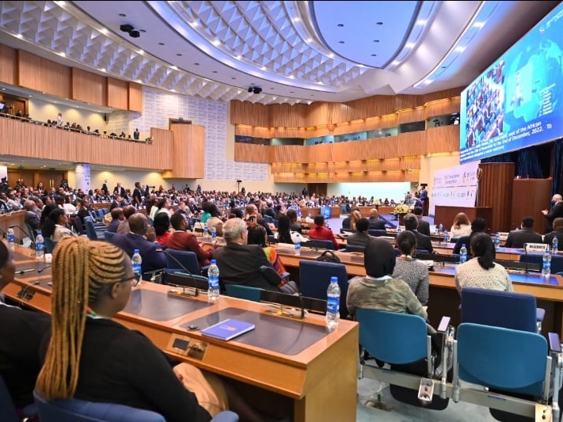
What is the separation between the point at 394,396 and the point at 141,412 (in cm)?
199

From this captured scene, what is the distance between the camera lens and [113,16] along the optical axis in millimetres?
1194

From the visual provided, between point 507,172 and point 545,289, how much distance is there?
6.87 meters

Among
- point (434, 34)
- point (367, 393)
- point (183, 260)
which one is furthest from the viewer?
point (183, 260)

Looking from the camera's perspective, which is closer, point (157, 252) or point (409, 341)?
point (409, 341)

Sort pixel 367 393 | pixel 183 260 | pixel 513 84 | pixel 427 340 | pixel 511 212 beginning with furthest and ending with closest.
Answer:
pixel 511 212, pixel 513 84, pixel 183 260, pixel 367 393, pixel 427 340

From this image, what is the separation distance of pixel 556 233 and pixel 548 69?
232 centimetres

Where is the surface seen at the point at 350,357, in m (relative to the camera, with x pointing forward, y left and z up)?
(1.99, -0.35, -0.75)

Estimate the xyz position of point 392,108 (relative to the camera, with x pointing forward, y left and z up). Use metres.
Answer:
(22.22, -6.35, 5.85)

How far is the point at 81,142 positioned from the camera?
16852 millimetres

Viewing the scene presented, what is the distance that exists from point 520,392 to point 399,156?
20.6 m

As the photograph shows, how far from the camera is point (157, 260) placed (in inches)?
165

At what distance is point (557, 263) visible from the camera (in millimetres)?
4333

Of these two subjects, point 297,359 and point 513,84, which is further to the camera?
point 513,84

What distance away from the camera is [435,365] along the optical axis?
263 cm

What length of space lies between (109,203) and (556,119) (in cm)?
1328

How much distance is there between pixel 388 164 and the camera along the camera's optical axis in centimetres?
2273

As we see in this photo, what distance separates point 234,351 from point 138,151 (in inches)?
793

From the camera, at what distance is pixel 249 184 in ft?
86.9

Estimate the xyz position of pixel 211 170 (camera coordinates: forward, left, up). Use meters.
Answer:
(24.64, 4.46, 2.58)

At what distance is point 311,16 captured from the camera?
107cm

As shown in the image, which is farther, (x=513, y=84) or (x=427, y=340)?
(x=513, y=84)

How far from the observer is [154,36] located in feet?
5.41
